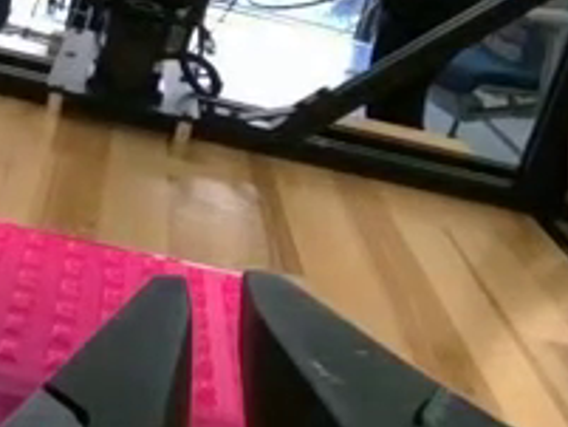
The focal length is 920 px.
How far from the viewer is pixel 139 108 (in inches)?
29.13

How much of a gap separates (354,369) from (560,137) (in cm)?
77.0

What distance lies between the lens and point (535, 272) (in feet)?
2.302

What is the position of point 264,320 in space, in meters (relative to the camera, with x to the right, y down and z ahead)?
(-0.002, 0.011, 0.093)

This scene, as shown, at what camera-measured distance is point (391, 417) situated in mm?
73

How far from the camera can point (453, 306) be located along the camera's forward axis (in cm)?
60.4

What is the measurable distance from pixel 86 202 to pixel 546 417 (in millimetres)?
294

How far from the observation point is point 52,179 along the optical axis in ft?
1.967

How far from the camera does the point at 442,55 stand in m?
0.783

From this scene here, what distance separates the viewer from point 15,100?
72.1cm

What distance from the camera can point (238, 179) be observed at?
704 millimetres

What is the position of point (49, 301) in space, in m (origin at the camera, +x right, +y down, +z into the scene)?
(-0.089, 0.033, 0.338)

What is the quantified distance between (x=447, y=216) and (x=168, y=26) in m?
0.270

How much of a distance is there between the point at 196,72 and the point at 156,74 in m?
0.042

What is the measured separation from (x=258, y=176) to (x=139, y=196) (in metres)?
0.129

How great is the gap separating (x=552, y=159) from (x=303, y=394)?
773 mm

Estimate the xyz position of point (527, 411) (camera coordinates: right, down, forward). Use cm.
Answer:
(12.4, 10.2, 50.9)

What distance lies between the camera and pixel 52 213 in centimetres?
55.0
